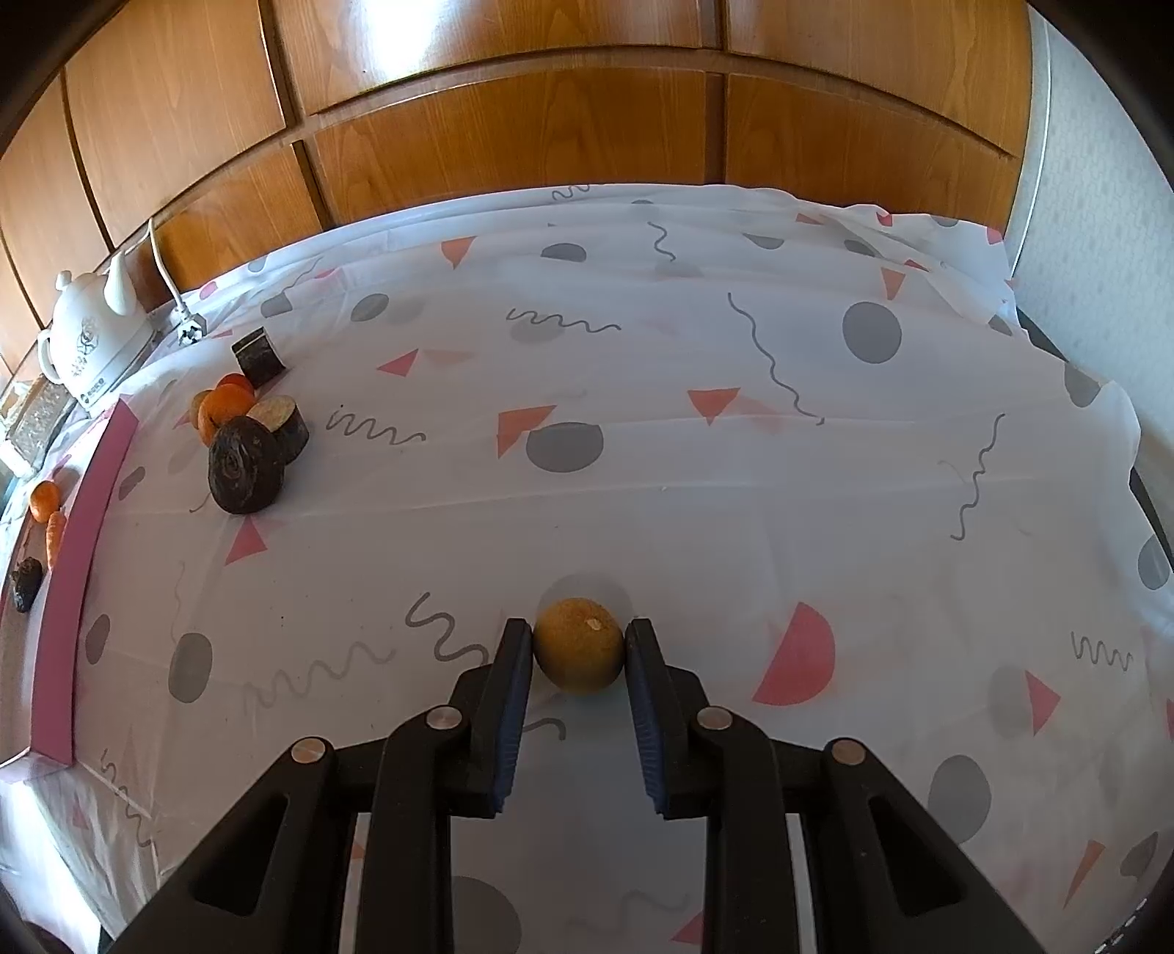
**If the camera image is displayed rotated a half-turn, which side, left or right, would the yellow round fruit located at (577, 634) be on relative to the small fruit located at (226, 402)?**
left

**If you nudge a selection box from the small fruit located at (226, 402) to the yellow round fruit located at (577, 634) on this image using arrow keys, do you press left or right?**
right

